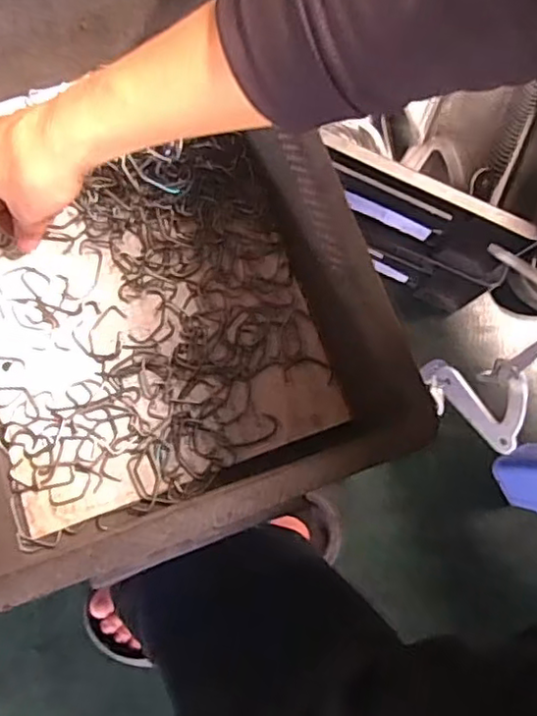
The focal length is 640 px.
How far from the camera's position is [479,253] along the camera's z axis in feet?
1.903

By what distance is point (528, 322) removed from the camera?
71.4cm

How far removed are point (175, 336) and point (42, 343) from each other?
0.085 m

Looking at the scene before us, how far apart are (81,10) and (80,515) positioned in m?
0.315

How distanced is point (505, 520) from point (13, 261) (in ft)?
1.746

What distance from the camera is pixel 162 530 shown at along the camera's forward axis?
0.290 m

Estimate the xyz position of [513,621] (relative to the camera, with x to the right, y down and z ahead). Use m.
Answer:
(0.233, 0.247, 0.636)

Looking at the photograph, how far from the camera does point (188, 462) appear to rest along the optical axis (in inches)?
15.93

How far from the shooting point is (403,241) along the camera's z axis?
596mm

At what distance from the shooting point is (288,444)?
1.335 feet

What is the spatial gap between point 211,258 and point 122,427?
12.6 cm

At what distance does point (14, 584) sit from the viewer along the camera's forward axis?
282 mm

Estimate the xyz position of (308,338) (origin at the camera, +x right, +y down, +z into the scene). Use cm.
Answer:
(2.6, -1.5, 42.5)

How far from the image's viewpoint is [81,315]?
42.1 cm

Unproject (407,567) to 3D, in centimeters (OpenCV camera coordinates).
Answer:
(13.7, 20.3, 65.5)

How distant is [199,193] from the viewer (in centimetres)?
43.0
